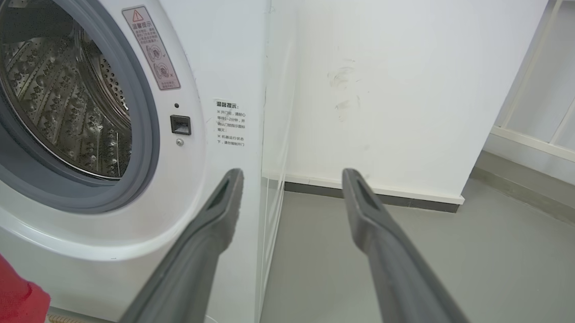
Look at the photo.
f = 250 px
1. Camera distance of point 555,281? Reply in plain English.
Measured from the camera, point 555,281 is 69.4 cm away.
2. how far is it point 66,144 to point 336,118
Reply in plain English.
The segment joining point 66,144 and point 336,118 has a length of 75.2 cm.
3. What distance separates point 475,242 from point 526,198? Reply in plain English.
The distance of point 475,242 from point 526,198 is about 49.2 cm.
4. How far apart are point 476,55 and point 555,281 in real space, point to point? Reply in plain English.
The distance separating point 476,55 and point 555,281 is roughly 71.6 cm.
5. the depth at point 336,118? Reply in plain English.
From where the picture was taken, point 336,118 is about 86.5 cm away.
